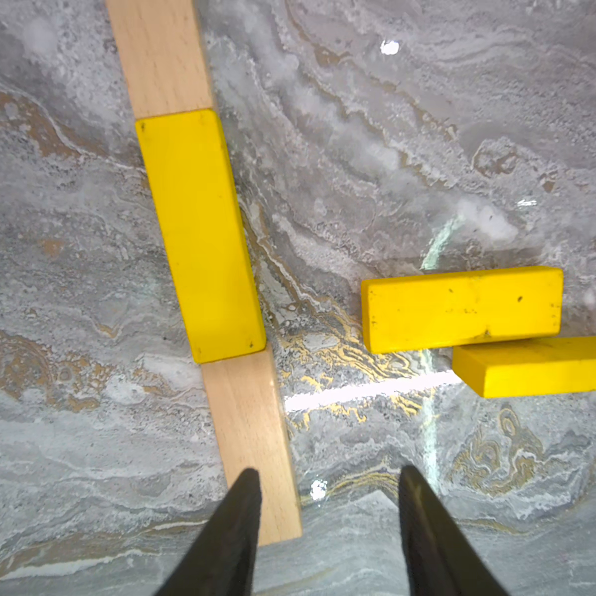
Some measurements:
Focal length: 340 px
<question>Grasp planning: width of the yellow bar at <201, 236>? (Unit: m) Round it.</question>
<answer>Approx. 0.03 m.</answer>
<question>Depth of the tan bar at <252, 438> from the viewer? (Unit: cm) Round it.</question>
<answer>Approx. 15 cm.</answer>
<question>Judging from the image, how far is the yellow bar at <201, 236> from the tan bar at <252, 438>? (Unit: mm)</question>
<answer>Approx. 85 mm.</answer>
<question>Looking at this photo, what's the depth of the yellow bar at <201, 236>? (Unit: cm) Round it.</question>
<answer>Approx. 13 cm.</answer>
